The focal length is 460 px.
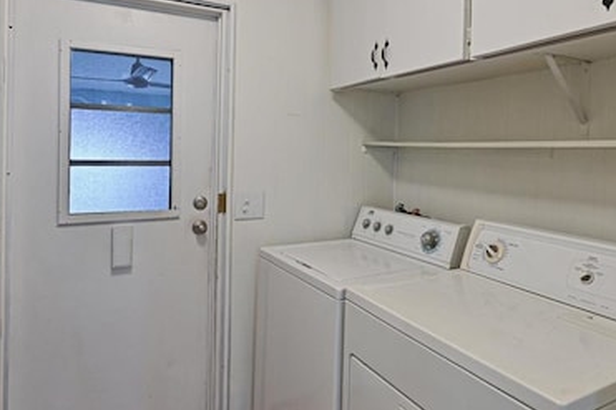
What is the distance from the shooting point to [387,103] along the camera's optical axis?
94.7 inches

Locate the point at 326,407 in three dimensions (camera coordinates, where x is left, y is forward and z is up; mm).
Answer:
(-68, 1591, -652)

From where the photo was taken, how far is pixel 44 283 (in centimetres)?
195

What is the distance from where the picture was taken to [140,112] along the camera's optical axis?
78.3 inches

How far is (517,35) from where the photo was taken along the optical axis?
47.4 inches

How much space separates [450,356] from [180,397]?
1.56 meters

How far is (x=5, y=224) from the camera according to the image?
1859 millimetres

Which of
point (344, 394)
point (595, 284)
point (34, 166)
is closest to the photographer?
point (595, 284)

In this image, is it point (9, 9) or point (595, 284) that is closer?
point (595, 284)

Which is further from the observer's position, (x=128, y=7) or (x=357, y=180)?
(x=357, y=180)

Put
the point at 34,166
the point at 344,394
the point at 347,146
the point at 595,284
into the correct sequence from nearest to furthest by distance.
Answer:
the point at 595,284 → the point at 344,394 → the point at 34,166 → the point at 347,146

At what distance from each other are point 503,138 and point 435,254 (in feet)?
1.74

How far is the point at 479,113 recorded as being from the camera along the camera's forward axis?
1.86m

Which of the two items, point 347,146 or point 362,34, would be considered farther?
point 347,146

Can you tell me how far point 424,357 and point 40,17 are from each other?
1.85 metres

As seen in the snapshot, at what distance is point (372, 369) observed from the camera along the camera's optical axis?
137 centimetres

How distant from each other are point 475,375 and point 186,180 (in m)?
1.49

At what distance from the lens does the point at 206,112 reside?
2099 mm

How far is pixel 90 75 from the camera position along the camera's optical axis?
1.91m

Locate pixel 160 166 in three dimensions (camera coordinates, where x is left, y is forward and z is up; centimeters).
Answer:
(64, 206, 18)

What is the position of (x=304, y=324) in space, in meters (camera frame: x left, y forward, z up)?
(0.00, 1.73, -0.42)

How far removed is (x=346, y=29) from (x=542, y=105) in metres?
0.93

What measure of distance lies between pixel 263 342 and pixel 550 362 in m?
1.35
